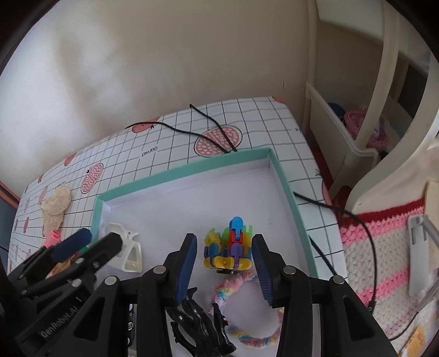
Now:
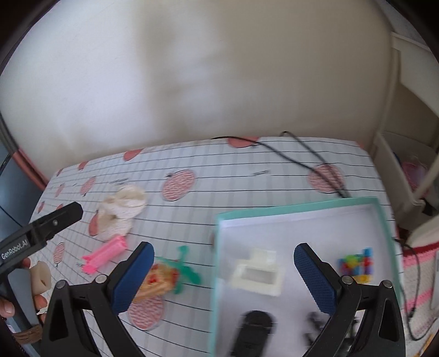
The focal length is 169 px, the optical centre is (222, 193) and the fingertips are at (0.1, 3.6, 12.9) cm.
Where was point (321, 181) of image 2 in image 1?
[210, 145]
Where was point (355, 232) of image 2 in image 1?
[241, 197]
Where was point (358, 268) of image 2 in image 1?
[214, 247]
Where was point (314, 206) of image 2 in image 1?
[183, 171]
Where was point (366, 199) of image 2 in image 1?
[255, 152]
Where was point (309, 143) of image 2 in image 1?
[209, 109]
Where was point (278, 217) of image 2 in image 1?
[148, 190]
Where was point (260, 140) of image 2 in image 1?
[159, 119]
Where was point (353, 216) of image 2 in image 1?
[242, 177]
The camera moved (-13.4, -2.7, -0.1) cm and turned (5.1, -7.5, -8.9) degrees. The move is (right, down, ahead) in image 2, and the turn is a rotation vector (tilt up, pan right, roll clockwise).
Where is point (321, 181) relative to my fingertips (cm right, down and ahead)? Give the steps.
Match in image 1: (210, 145)
Lens distortion: too large to triangulate
Depth ≈ 23.1 cm
Right of the camera ≈ 15.5 cm
Down from the camera ≈ -1.9 cm
Offset = (right, down, depth) - fingertips = (15.5, -1.9, 23.1) - (0.1, 3.6, 12.9) = (15.4, -5.5, 10.2) cm
If I closed now, would that point be between the fingertips? no
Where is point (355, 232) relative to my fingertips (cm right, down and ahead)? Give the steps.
Match in image 1: (241, 197)
Lens distortion: too large to triangulate
Depth ≈ 16.7 cm
Right of the camera ≈ 17.4 cm
Down from the camera ≈ 5.1 cm
Offset = (right, down, depth) - fingertips = (17.4, 5.1, 16.7) - (0.1, 3.6, 12.9) = (17.3, 1.5, 3.8) cm
If I closed now, would that point be between the fingertips? no
